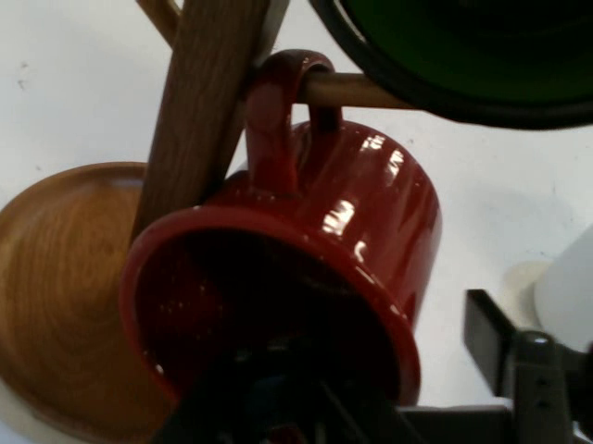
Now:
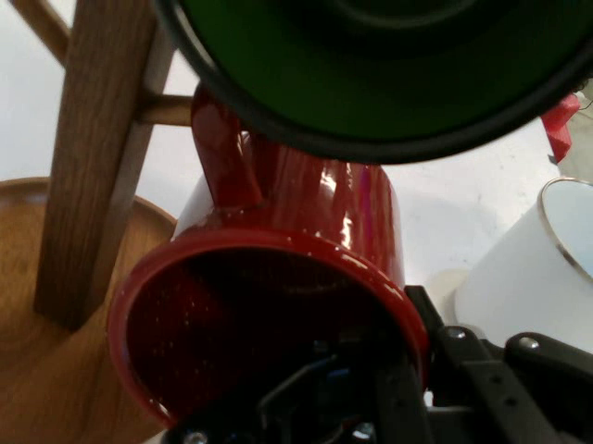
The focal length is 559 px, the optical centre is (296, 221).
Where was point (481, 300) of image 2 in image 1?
[565, 294]
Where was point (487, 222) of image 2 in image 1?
[564, 215]
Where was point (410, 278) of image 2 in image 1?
[486, 271]
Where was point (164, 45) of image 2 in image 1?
[275, 18]
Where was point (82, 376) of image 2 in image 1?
hidden
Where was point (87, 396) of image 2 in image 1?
hidden
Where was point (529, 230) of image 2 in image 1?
out of view
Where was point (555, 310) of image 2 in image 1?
out of view
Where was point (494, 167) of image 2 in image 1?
[568, 158]
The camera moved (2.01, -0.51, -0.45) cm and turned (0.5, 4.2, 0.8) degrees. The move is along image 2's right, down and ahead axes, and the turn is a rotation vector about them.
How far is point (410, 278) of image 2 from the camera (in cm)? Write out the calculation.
Same point in image 1: (486, 271)
Lens distortion: small
With the camera's turn undone = (486, 271) rotated by (-0.5, -4.2, -0.8) degrees = (442, 272)
Parallax in x = 442 - 410 = 32 px
Pixels from centre = 442 - 296 = 146 px
Depth = (focal length * move right - pixels from centre * move ahead) / parallax = (559 * 2.01 - 146 * (-0.45)) / 32 = (1123.59 - (-65.7)) / 32 = 1189.29 / 32 = 37.2 cm
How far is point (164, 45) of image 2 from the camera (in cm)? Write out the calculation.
Same point in image 1: (275, 18)
Lens distortion: small
With the camera's turn undone = (275, 18) rotated by (-0.5, -4.2, -0.8) degrees = (231, 23)
Parallax in x = 231 - 164 = 67 px
Pixels from centre = 231 - 296 = -65 px
Depth = (focal length * move right - pixels from centre * move ahead) / parallax = (559 * 2.01 - (-65) * (-0.45)) / 67 = (1123.59 - 29.25) / 67 = 1094.34 / 67 = 16.3 cm
